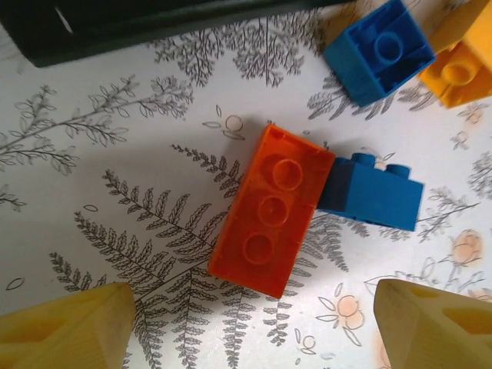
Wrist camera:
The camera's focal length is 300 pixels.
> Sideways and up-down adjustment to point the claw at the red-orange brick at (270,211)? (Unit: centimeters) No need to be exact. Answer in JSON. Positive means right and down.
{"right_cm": 1, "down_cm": -1}
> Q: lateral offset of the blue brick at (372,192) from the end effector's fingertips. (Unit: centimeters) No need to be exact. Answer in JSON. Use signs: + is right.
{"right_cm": 4}
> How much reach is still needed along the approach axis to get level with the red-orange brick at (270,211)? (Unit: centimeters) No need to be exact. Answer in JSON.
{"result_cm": 4}
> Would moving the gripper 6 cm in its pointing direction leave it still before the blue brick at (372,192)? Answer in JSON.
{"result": false}
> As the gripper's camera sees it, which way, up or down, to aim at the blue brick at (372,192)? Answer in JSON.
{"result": "up"}
